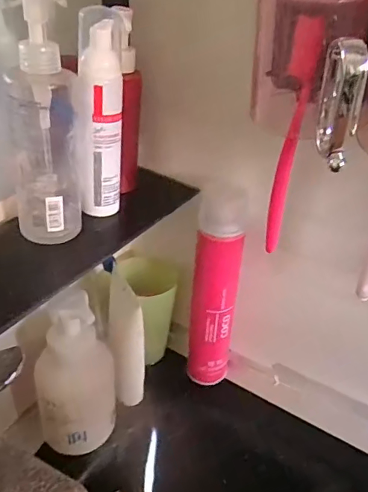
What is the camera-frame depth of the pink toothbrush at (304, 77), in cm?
36.2
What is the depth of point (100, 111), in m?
0.384
